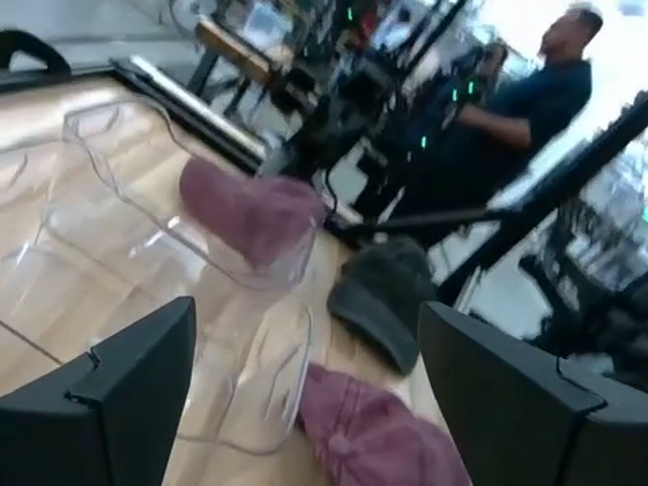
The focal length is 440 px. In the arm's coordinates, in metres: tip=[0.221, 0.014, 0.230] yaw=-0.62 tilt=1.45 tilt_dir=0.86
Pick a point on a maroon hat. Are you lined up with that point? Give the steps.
Maroon hat: at (380, 447)
Spot straight below the gripper: below the picture
Gap right in the picture ≈ 0.195 m
Gap up in the picture ≈ 0.147 m
Picture right, in the arm's axes = (cos(yaw), sin(yaw)) = (cos(-0.62), sin(-0.62)) = (0.814, -0.581)
Picture up, in the arm's axes = (-sin(yaw), cos(yaw)) = (0.581, 0.814)
Move = gap right × picture right + gap up × picture up = 0.195 × (0.814, -0.581) + 0.147 × (0.581, 0.814) = (0.244, 0.006) m
Target = tip + move = (0.221, 0.014) + (0.244, 0.006) = (0.465, 0.020) m
Length of the move = √(0.244² + 0.006²) = 0.244 m
Lined up (within 0.02 m)? 0.244 ≥ 0.02, so no
